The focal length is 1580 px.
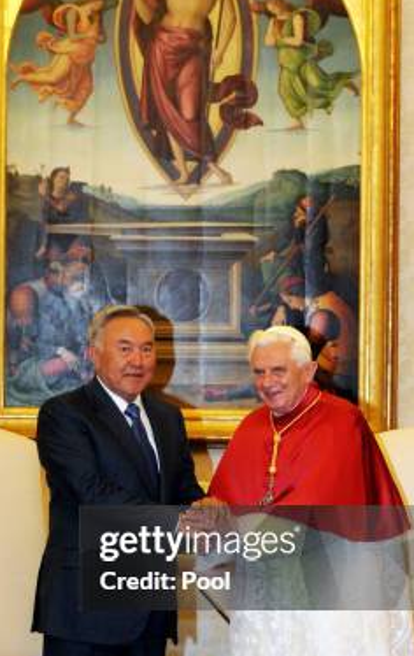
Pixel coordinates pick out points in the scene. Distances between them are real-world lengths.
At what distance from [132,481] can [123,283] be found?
9.34 ft

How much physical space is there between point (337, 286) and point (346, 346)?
0.31 meters

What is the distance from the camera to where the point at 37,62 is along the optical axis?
8238 millimetres

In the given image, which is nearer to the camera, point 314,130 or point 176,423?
point 176,423

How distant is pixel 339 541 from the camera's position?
539cm

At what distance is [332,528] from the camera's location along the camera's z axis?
534 cm

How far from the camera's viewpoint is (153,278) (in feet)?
26.8

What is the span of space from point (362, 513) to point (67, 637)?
42.6 inches

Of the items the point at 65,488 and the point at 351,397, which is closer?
the point at 65,488

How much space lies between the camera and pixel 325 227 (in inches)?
324

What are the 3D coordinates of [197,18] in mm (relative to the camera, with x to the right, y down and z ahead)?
(-51, -1613, 8283)

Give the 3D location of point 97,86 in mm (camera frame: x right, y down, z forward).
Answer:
(-572, -1258, 8271)

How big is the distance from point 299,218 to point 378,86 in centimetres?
80

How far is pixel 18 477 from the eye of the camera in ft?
20.8

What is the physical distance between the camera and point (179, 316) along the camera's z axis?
26.8 feet

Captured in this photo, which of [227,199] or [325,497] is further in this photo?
[227,199]

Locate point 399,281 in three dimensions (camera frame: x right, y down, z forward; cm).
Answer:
(101, -24, 830)

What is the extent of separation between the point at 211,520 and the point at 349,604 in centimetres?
55

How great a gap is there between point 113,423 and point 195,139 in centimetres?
309

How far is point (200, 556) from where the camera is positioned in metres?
5.51

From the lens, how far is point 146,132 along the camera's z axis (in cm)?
824
